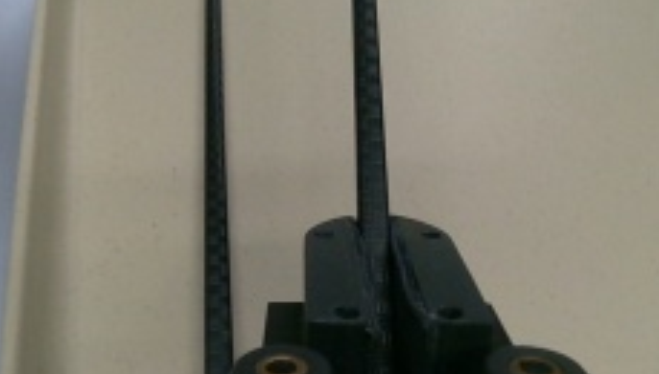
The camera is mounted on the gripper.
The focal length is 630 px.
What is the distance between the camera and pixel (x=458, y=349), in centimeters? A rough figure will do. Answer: 8 centimeters.
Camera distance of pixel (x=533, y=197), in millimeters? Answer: 212 millimeters.
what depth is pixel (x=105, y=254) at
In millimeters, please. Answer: 184 millimeters.
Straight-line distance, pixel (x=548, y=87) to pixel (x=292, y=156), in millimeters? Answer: 102 millimeters.
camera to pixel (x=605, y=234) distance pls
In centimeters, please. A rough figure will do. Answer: 20 centimeters.
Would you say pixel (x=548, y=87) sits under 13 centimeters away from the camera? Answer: No.
